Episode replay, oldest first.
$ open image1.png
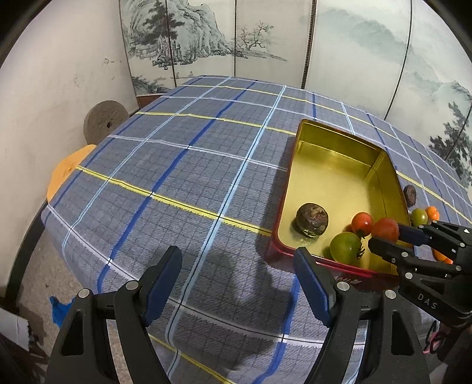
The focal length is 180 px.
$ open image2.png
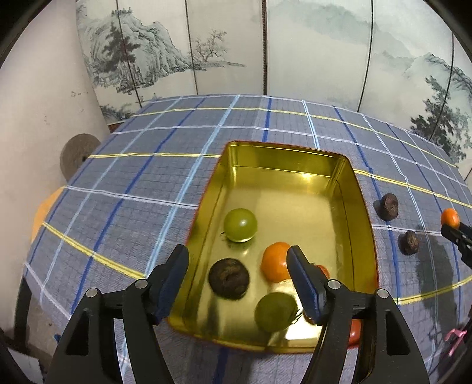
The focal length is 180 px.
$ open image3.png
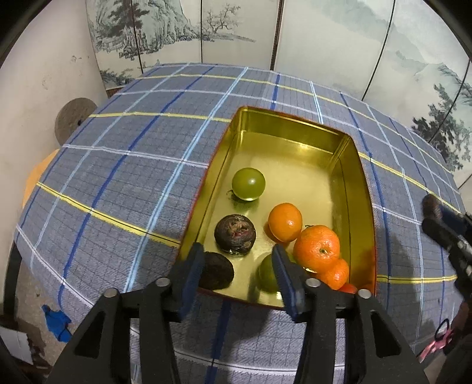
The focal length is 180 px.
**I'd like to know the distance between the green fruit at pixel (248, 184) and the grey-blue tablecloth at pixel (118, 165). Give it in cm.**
20.1 cm

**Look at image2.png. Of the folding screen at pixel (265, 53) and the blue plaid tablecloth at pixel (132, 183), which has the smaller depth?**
the blue plaid tablecloth

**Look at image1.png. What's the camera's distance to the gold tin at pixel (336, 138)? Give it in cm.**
26.9 cm

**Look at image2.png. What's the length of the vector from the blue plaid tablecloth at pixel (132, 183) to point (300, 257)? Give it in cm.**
28.6 cm

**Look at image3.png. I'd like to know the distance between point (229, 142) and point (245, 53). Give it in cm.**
83.4 cm

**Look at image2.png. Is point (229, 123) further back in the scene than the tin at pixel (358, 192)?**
yes

